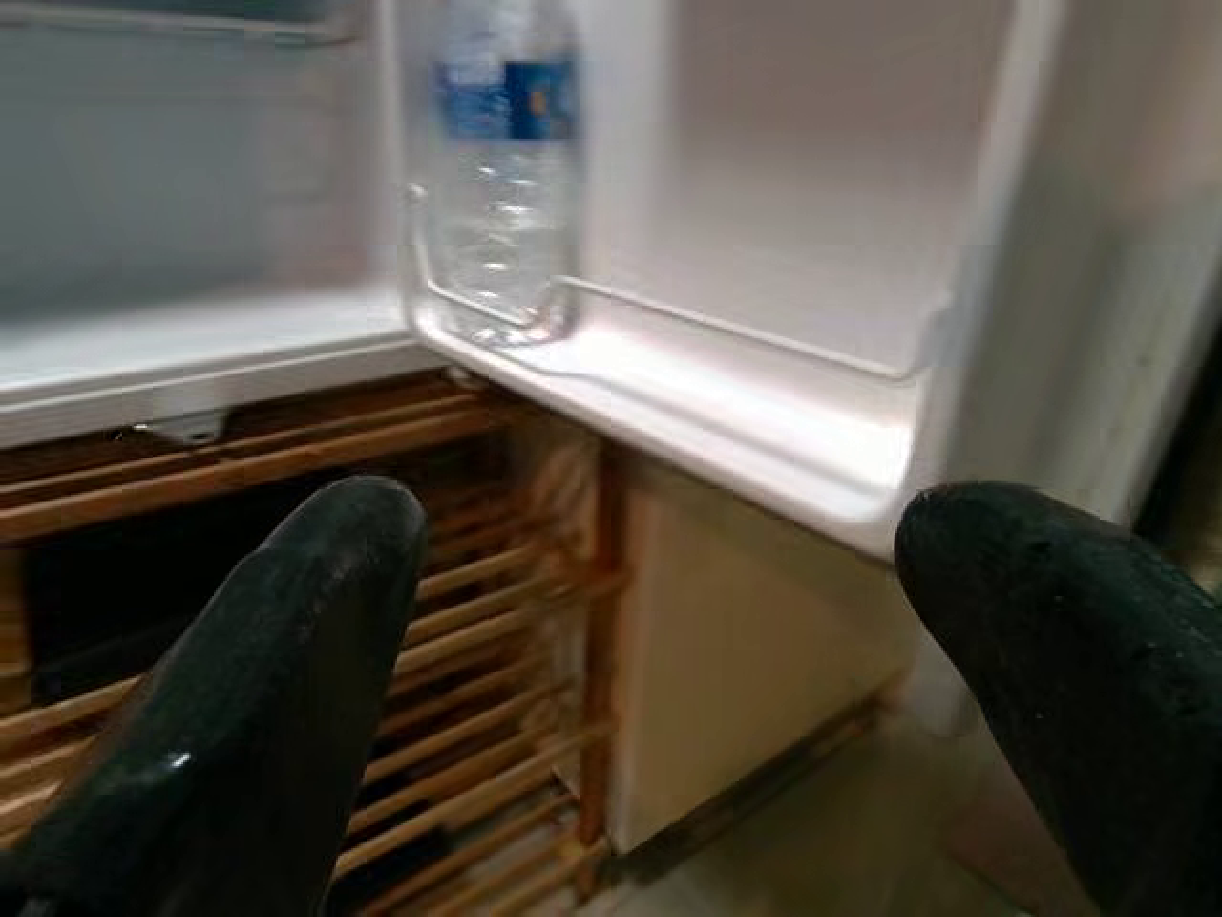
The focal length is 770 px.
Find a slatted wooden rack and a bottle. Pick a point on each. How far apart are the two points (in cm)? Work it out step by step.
Slatted wooden rack: pixel (503, 816), depth ~ 90.1 cm
Bottle: pixel (503, 163), depth ~ 33.8 cm
Gap in the image plane ~ 56.2 cm
Depth gap = 90.1 - 33.8 = 56.3 cm
Straight-line distance = sqrt(gap in the image plane**2 + depth gap**2) = sqrt(56.2**2 + 56.3**2) = 79.5 cm
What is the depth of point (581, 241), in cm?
35.9
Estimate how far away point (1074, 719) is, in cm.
7.2
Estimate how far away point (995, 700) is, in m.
0.084
